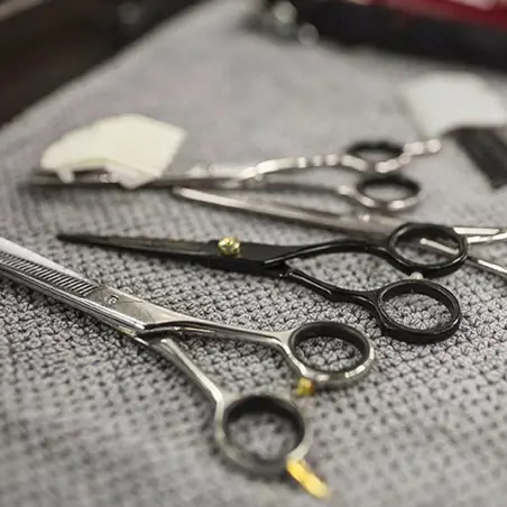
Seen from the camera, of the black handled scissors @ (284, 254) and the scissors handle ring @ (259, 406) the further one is the black handled scissors.
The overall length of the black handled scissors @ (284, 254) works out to 0.142 m.
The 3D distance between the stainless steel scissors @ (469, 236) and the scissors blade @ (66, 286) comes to 0.150 m.
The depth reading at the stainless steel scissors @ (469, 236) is 0.451 m.
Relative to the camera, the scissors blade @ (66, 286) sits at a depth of 0.411 m.
